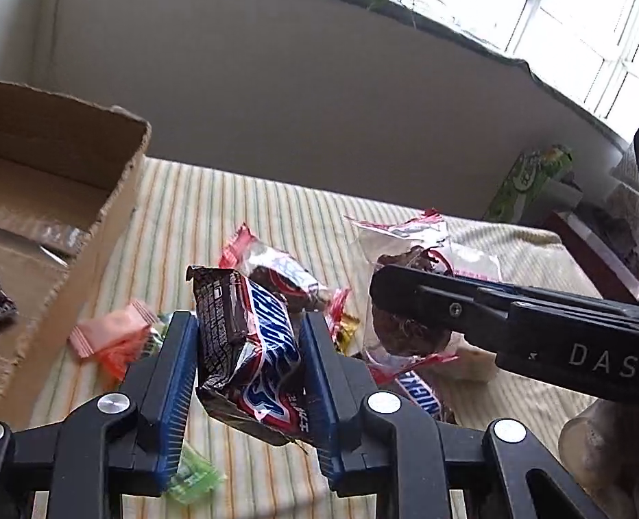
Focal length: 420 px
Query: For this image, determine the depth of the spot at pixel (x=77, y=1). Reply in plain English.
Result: The estimated depth of the spot at pixel (x=77, y=1) from the camera is 47.6 cm.
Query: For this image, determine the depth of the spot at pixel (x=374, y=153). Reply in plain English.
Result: The estimated depth of the spot at pixel (x=374, y=153) from the camera is 79.3 cm.
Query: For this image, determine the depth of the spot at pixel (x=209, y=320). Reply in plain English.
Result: The estimated depth of the spot at pixel (x=209, y=320) from the camera is 11.3 cm.
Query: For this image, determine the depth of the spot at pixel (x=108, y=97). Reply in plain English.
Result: The estimated depth of the spot at pixel (x=108, y=97) from the camera is 59.9 cm.
